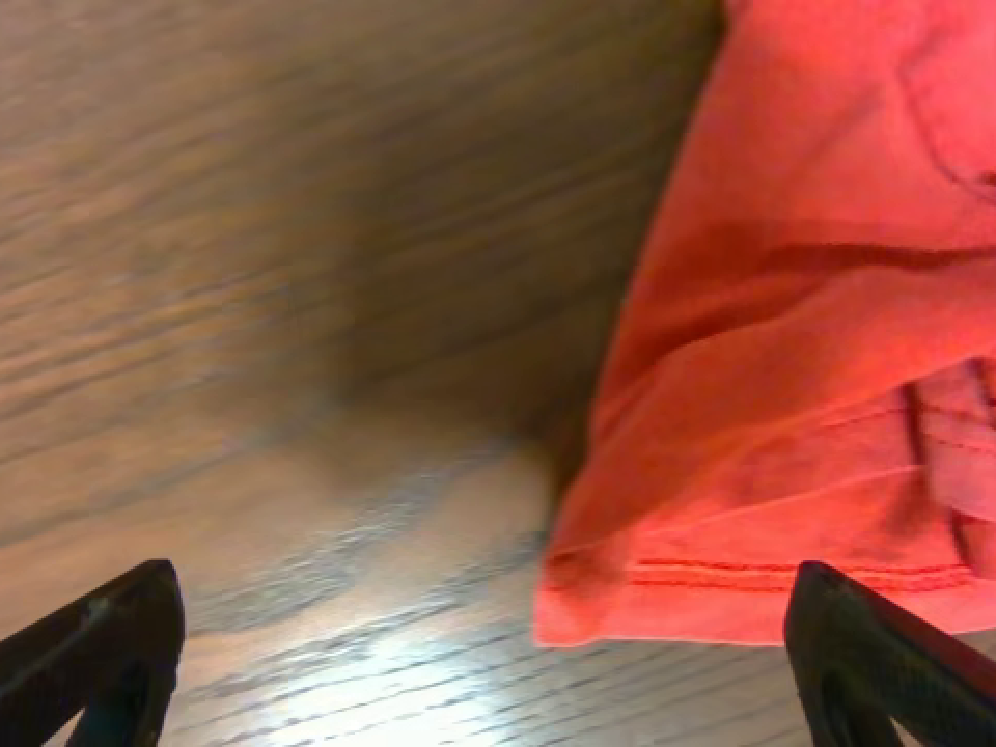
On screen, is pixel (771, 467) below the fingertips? no
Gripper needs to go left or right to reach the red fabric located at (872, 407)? right
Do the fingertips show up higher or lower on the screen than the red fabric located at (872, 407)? lower
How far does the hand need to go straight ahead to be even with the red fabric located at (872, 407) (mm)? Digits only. 56
